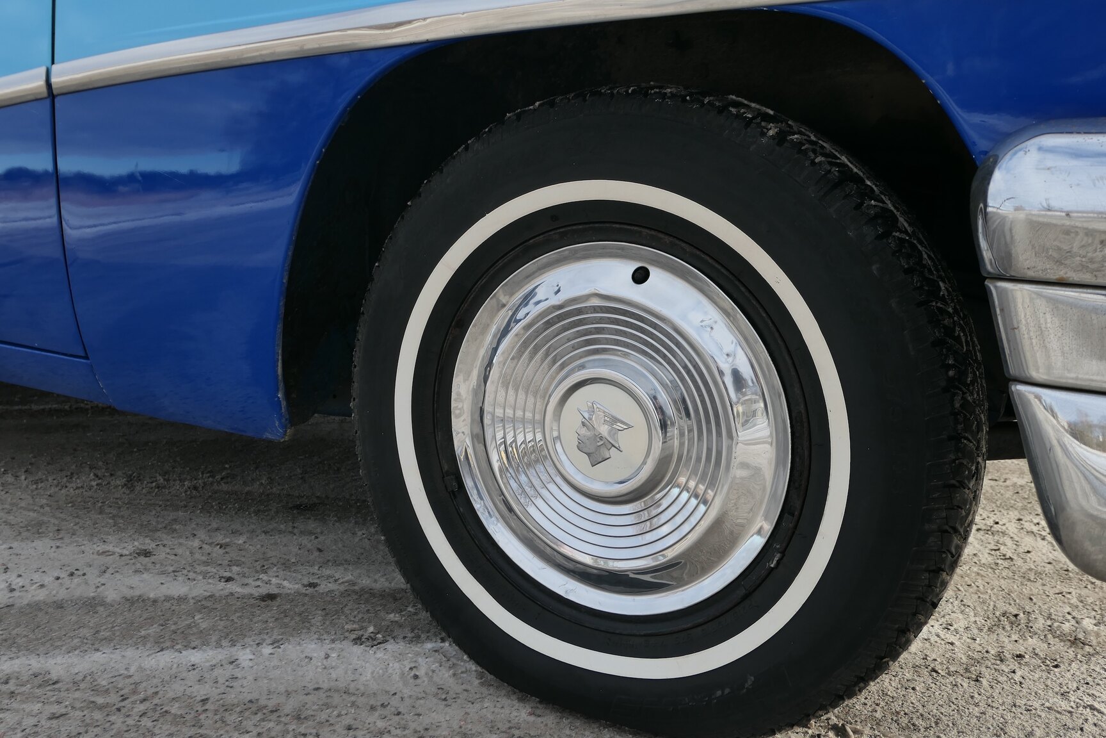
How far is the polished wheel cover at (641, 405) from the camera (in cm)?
89.3
